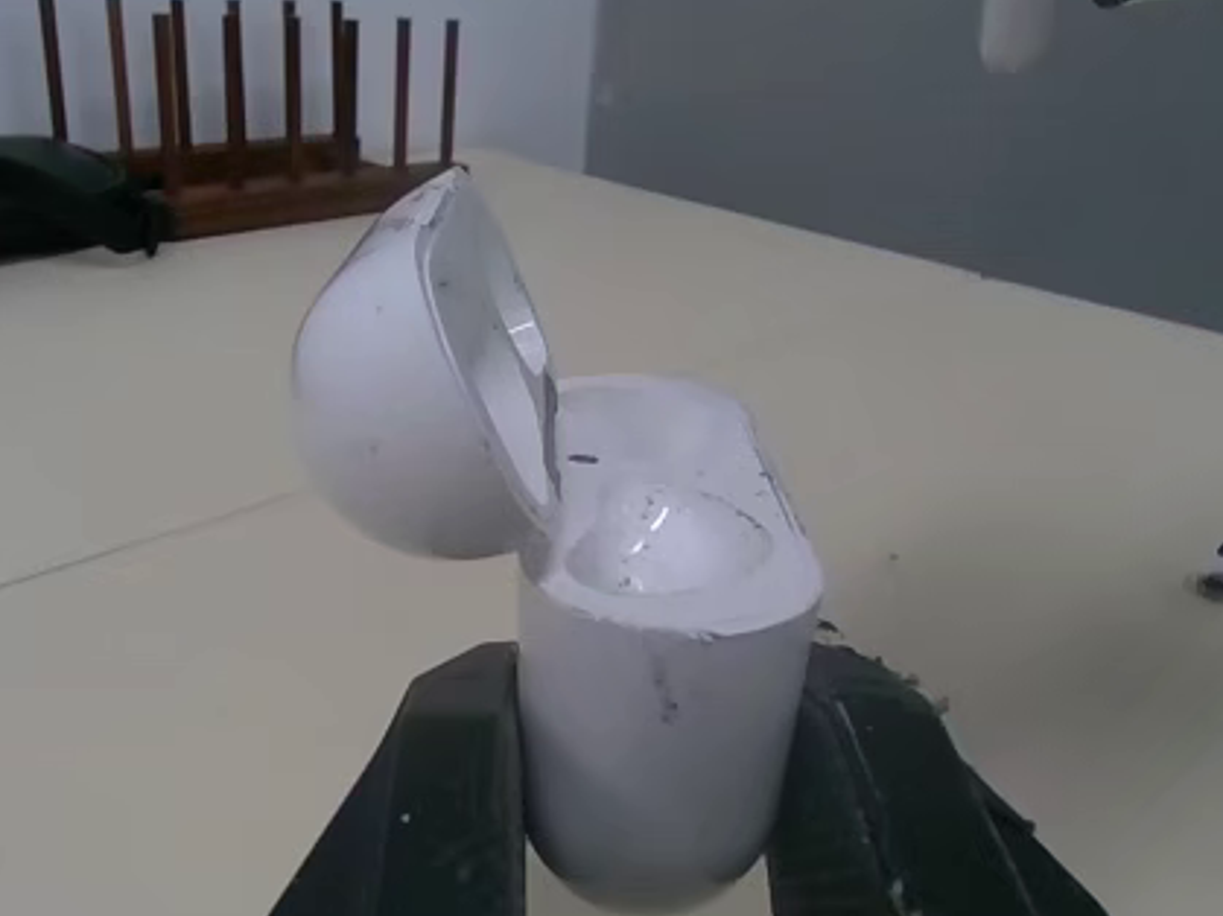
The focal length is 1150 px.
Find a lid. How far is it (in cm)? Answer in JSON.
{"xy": [421, 380], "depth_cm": 6.9}
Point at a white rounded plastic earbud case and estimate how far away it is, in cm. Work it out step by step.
Pixel: (643, 511)
Edge pixels: (389, 213), (767, 840)
Size in pixels = √((767 − 389)² + (840 − 213)²) = 732 px
Real size ≈ 5.1 cm
Distance = focal length × real size ÷ size in pixels = 1150 × 5.1 ÷ 732 = 8.0 cm
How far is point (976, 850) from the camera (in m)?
0.067
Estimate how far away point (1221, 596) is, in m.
0.304
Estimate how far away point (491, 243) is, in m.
0.084
